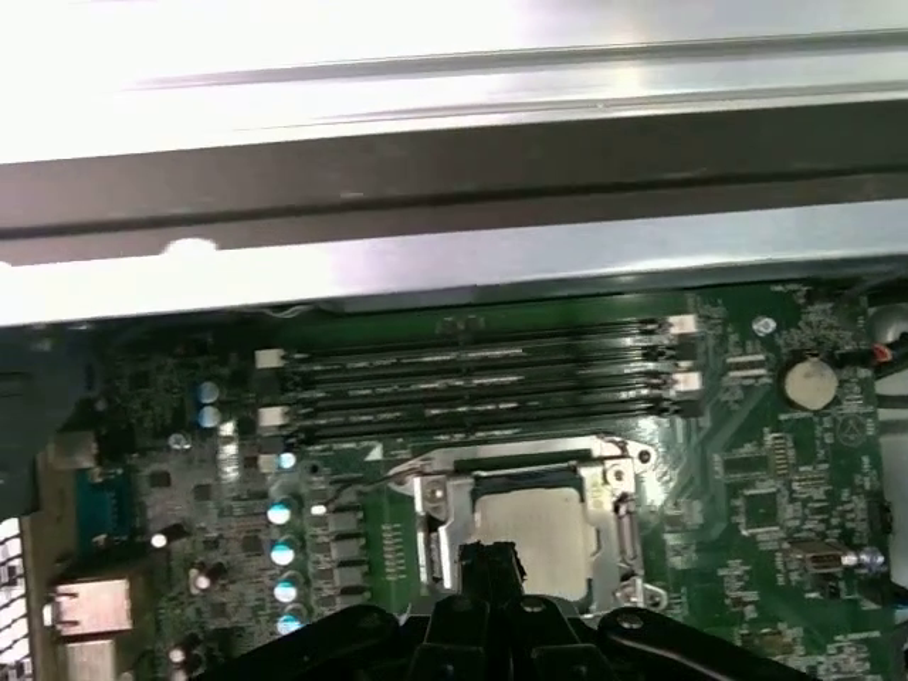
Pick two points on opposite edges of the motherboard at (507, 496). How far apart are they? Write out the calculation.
Actual size ≈ 30.4 cm
Edges: (78, 518), (880, 478)
Apparent size = sqrt((880 - 78)^2 + (518 - 478)^2) = 803 px
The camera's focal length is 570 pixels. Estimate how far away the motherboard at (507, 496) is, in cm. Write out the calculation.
Depth = focal length * actual size / apparent size = 570 * 30.4 / 803 = 21.6 cm
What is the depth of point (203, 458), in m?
0.21
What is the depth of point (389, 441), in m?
0.21
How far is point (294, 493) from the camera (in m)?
0.21
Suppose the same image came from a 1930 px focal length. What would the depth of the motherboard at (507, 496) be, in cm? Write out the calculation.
Depth = focal length * actual size / apparent size = 1930 * 30.4 / 803 = 73.1 cm
